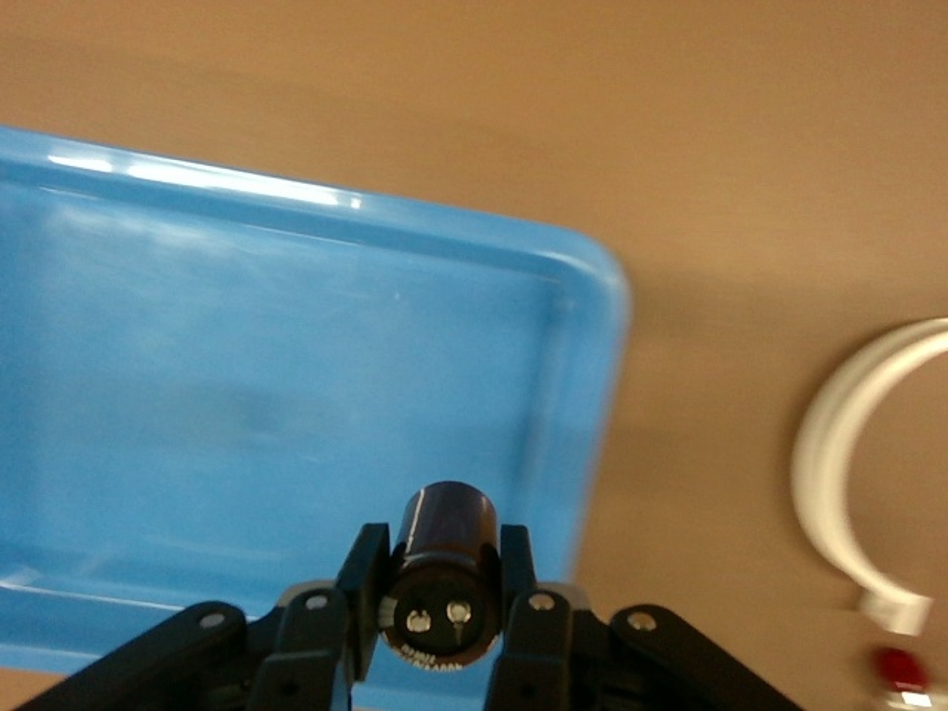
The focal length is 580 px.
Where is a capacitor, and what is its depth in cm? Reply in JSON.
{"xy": [439, 608], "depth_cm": 12.8}
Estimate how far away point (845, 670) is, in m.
0.353
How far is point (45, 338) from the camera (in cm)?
28.5
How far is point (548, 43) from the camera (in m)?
0.271
